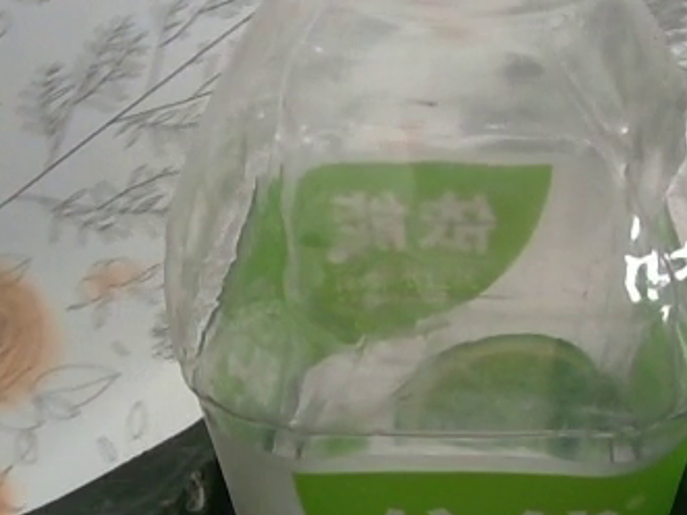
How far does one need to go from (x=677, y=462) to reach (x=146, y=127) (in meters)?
0.226

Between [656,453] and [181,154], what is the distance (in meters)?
0.224

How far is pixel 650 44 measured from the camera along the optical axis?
30.9 centimetres

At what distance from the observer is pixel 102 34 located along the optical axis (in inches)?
10.92

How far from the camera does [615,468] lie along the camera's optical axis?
3.17 inches

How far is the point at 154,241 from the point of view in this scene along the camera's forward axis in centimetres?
28.1

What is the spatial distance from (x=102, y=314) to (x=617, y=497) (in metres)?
0.224

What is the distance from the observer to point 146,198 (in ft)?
0.919

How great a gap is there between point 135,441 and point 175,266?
0.060 metres

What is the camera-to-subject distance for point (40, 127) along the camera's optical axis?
0.275 metres

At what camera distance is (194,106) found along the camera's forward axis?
0.927ft

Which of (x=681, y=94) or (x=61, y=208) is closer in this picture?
(x=61, y=208)

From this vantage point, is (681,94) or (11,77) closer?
(11,77)

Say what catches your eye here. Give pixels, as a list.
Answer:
- green-labelled bottle (451, 302)

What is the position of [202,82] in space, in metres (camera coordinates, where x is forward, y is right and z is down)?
(0.283, -0.046, -0.059)

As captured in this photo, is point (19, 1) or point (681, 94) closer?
point (19, 1)

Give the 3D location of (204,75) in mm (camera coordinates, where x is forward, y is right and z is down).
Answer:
(283, -46, -61)

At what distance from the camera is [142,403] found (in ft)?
0.922
